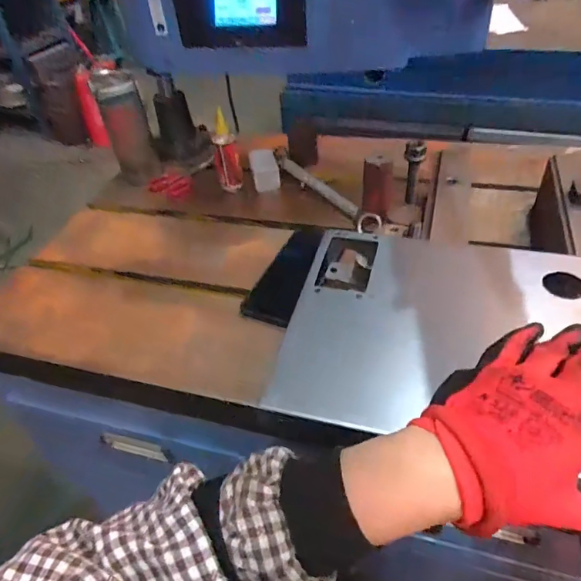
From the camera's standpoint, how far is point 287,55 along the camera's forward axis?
0.683 meters

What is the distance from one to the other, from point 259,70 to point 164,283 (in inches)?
24.89

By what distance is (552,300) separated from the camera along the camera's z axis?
1.162ft

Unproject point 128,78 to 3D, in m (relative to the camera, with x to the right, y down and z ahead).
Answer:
(-0.280, -0.367, 0.789)

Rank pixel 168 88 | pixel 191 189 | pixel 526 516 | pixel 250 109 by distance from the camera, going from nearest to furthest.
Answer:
pixel 526 516 → pixel 191 189 → pixel 168 88 → pixel 250 109

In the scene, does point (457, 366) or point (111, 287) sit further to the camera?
point (111, 287)

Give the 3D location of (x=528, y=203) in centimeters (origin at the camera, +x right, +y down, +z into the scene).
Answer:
(34.7, -12.8, 66.6)

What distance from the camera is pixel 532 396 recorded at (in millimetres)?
253

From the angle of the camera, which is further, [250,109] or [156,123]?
[250,109]

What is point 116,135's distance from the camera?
0.818 metres

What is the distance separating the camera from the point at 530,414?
0.803ft

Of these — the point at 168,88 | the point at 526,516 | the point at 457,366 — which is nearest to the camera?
the point at 526,516

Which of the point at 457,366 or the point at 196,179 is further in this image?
the point at 196,179

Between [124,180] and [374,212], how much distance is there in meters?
0.475

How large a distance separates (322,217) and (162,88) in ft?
1.362

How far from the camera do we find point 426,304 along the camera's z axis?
36.2 centimetres

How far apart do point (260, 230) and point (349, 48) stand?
308 millimetres

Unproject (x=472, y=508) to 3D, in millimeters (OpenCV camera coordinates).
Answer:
(90, 108, 225)

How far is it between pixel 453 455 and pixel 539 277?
0.207m

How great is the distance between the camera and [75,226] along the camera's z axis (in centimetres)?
71.0

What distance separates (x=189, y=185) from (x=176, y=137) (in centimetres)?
18.5

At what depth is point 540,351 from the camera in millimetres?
291

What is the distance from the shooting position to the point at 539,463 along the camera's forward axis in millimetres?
232
